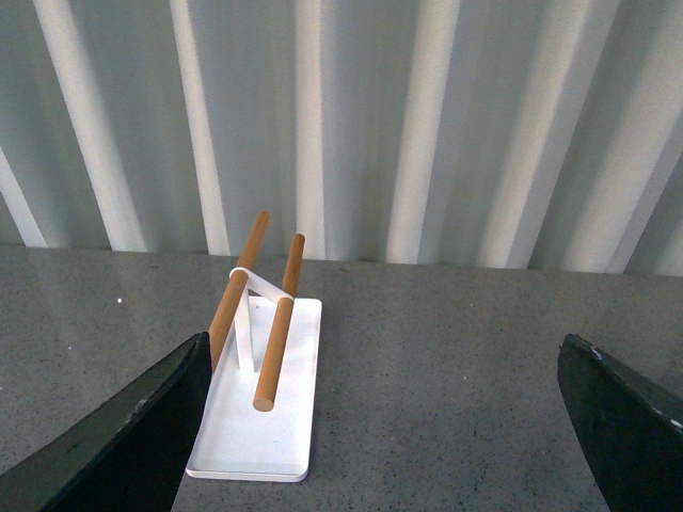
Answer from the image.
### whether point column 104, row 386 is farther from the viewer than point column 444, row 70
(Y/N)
N

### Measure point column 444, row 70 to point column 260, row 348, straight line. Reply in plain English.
A straight line from point column 444, row 70 to point column 260, row 348 would be 39.9 cm long.

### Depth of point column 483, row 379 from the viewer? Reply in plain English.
The estimated depth of point column 483, row 379 from the camera is 47.8 cm.

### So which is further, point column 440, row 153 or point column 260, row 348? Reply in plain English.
Of point column 440, row 153 and point column 260, row 348, the one with the larger depth is point column 440, row 153.

